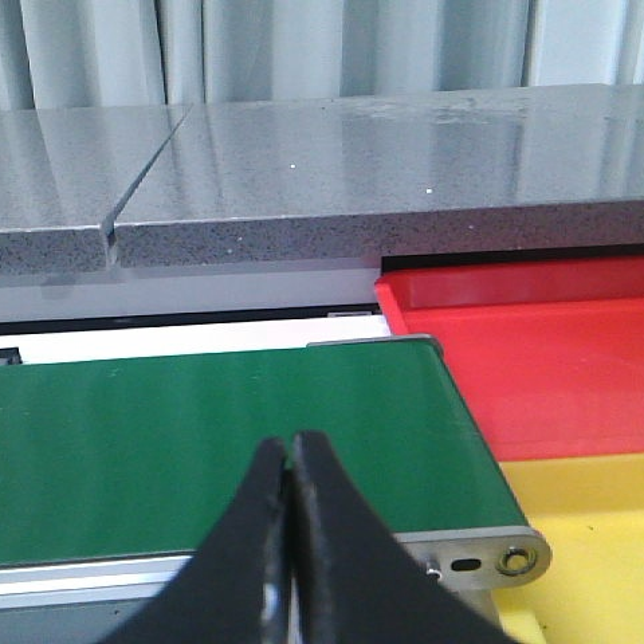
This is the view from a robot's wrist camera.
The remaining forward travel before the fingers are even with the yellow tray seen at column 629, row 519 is 17.2 centimeters.
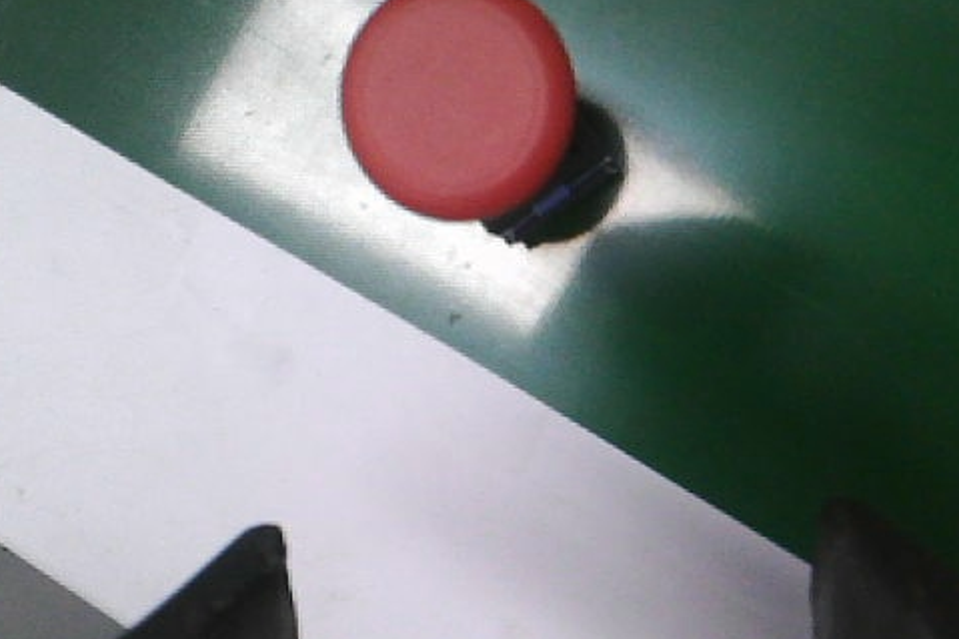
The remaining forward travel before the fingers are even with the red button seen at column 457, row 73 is 1.0 centimeters.
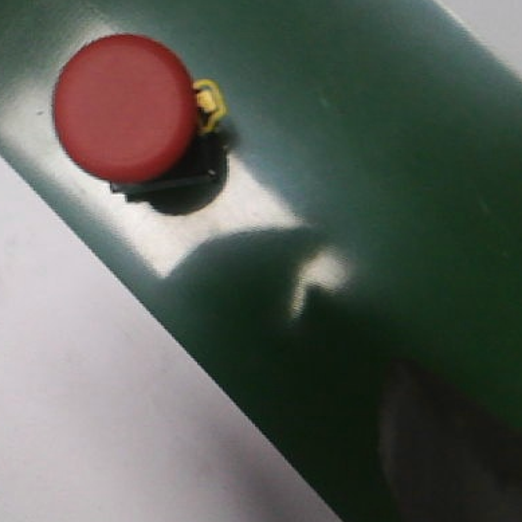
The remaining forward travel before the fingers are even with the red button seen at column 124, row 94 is 5.1 centimeters.
